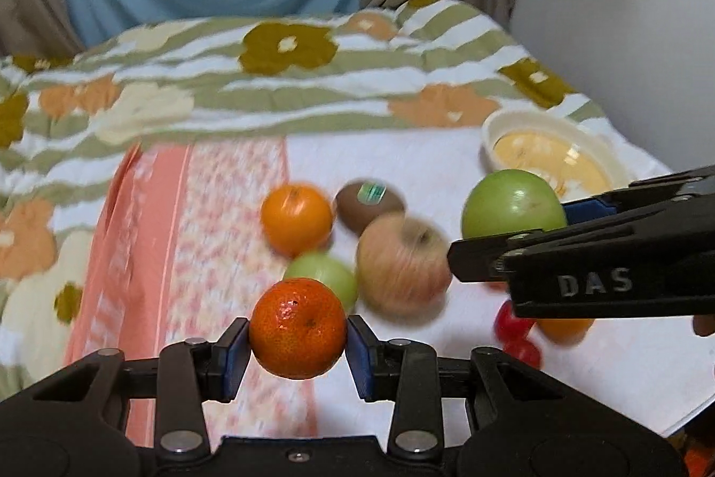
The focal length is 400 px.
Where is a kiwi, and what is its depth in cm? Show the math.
Location: (363, 199)
Opposite edges: (338, 217), (391, 188)
Apparent size = √((391 - 338)² + (217 - 188)²) = 60 px
Real size ≈ 5.2 cm
Distance = focal length · real size / apparent size = 400 · 5.2 / 60 = 34.7 cm
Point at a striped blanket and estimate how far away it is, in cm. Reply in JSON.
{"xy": [37, 139], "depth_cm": 81.3}
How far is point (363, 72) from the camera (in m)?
0.880
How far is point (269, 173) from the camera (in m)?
0.414
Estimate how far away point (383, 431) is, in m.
0.237
